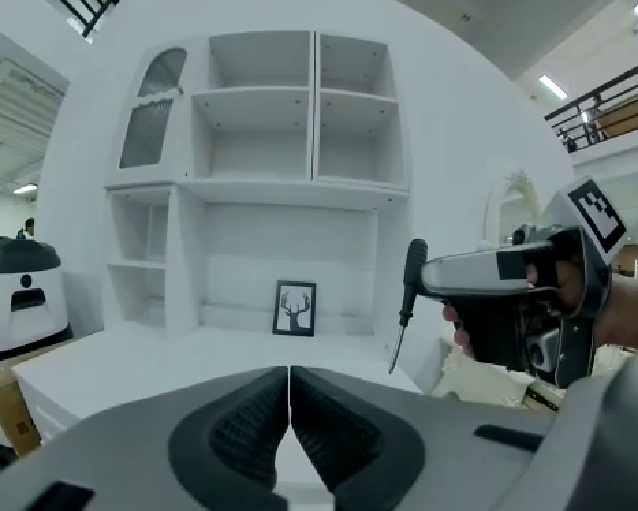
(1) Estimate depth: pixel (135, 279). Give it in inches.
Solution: 25 in
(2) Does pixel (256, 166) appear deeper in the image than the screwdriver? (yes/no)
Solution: Yes
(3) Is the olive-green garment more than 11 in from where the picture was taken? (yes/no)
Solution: This photo doesn't show any olive-green garment.
